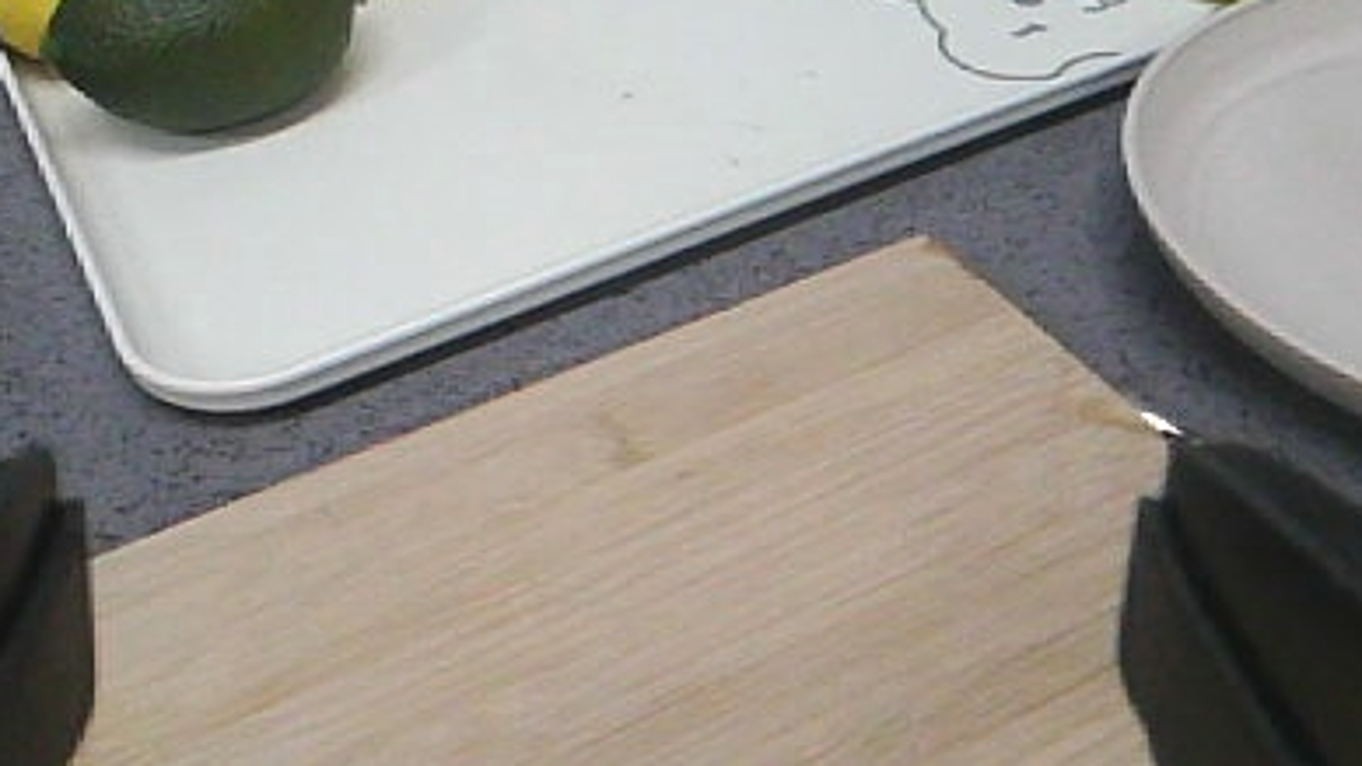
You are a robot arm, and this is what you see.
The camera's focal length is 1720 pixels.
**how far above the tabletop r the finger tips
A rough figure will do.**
18 cm

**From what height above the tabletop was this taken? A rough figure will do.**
27 cm

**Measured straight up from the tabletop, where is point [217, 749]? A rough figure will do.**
2 cm

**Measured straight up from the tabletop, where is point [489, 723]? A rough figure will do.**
2 cm

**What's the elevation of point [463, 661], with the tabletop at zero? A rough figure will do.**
2 cm

